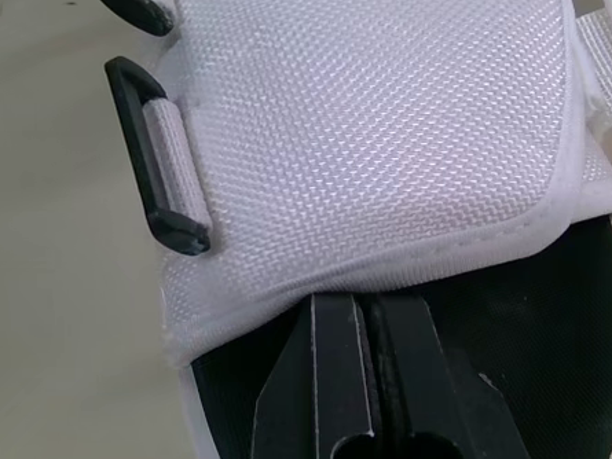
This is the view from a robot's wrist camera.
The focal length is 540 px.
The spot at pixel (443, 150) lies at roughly 8.9 centimetres from the camera.
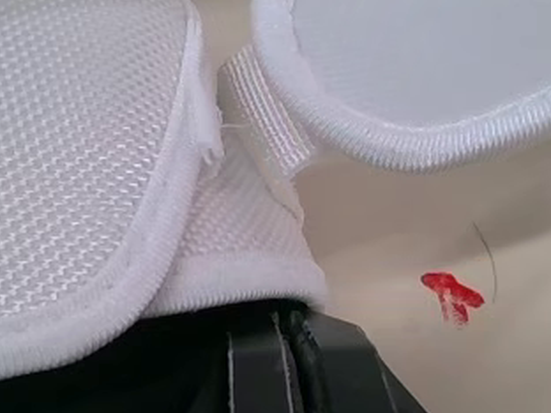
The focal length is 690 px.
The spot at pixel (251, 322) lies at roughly 8.7 centimetres from the camera.
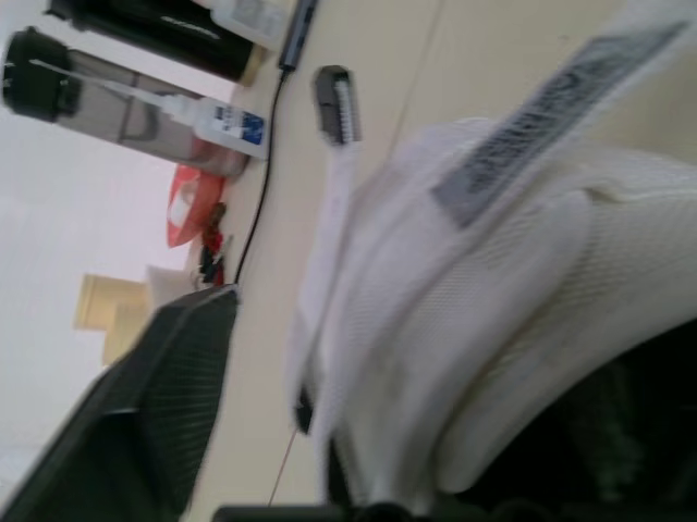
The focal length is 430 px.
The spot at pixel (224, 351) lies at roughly 9.3 centimetres from the camera.
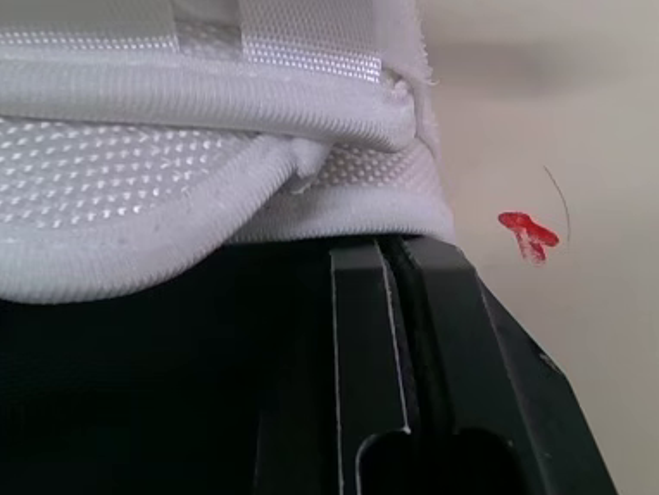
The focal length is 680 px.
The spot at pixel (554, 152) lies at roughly 13.8 centimetres from the camera.
